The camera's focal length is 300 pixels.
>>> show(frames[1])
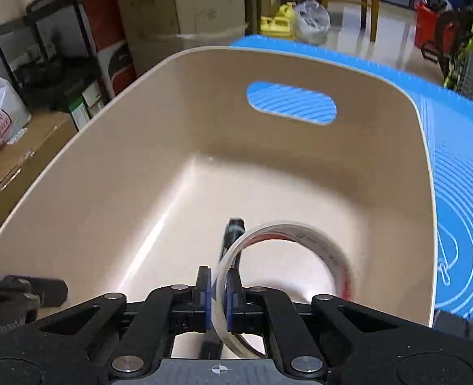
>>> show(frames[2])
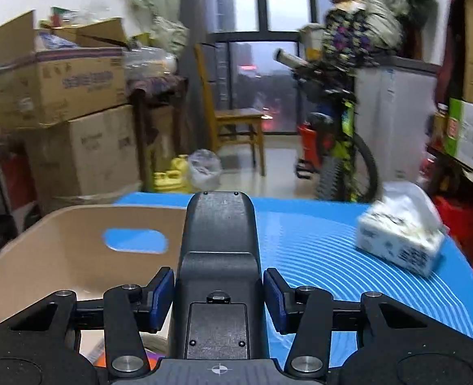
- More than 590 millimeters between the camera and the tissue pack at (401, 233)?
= no
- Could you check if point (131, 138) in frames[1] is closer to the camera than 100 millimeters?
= no
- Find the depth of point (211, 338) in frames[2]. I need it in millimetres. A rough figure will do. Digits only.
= 95
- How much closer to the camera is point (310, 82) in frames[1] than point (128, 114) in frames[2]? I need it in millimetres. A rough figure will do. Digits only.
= 916
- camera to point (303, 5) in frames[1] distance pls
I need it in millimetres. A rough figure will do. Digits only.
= 1483
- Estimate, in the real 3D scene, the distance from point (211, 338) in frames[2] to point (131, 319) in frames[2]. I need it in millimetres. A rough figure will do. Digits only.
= 33
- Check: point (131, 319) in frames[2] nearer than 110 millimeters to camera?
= yes
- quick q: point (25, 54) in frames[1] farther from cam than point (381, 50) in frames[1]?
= no
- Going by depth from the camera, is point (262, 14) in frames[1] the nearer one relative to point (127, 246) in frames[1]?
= no
